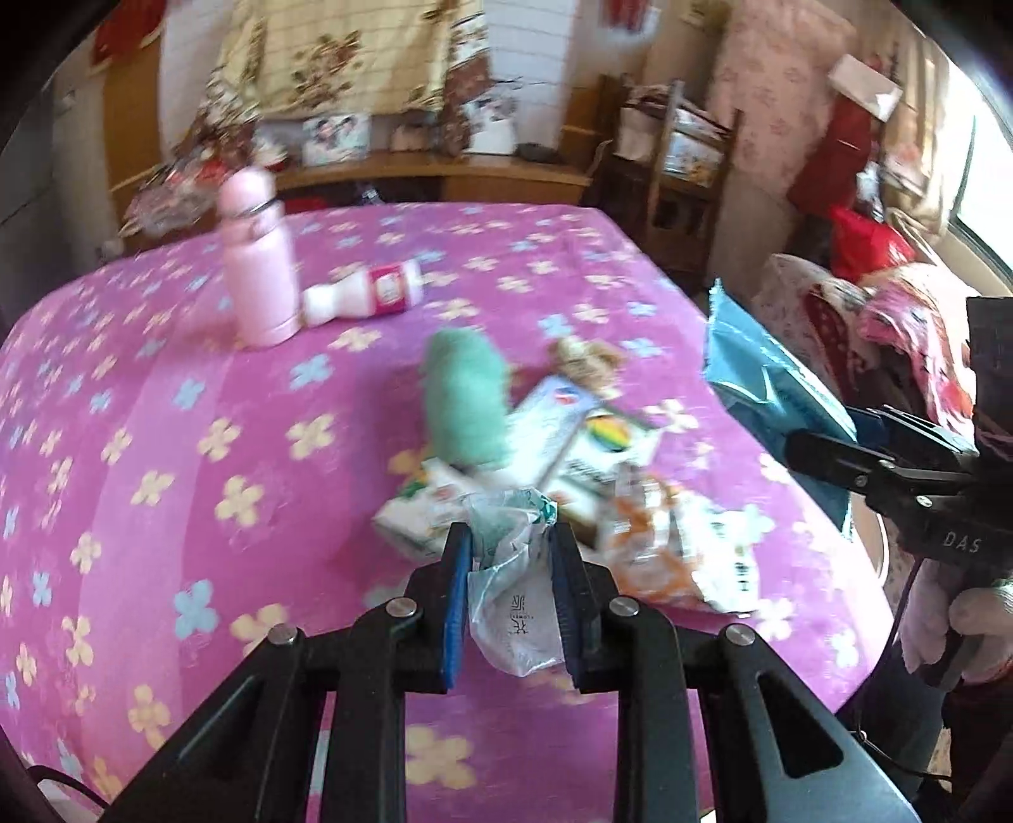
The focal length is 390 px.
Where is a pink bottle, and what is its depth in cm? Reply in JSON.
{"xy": [259, 272], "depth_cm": 26.2}
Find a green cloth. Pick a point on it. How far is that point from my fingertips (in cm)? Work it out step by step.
Where the fingertips would meet: at (505, 536), depth ≈ 13.1 cm
Green cloth: at (465, 399), depth ≈ 23.9 cm
Ahead = object depth - fingertip depth = 23.9 - 13.1 = 10.8 cm
Right of the fingertips ≈ -2.5 cm
Down from the fingertips ≈ -5.7 cm
Distance = √(ahead² + right² + down²) = √(10.8² + (-2.5)² + (-5.7)²) = 12.5 cm
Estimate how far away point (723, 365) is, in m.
0.127
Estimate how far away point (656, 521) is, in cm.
19.9
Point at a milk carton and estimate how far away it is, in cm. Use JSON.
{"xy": [424, 506], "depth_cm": 19.7}
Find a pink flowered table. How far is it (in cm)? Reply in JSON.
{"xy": [190, 456], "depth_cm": 23.0}
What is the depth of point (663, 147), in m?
1.035
